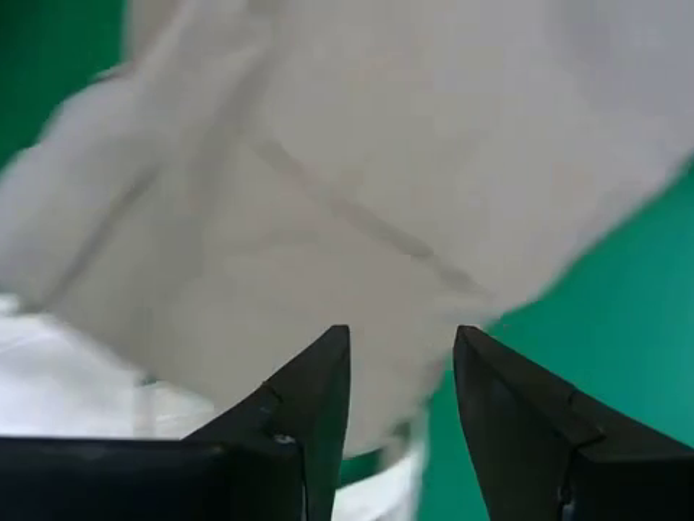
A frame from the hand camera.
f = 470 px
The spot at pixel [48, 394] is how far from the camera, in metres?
0.276 metres
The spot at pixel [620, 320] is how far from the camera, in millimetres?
305 millimetres
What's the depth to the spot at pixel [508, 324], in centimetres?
30.1 centimetres
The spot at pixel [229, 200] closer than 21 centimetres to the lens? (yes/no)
No
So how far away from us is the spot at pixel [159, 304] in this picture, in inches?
11.4 inches
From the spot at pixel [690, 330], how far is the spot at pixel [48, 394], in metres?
0.407 metres
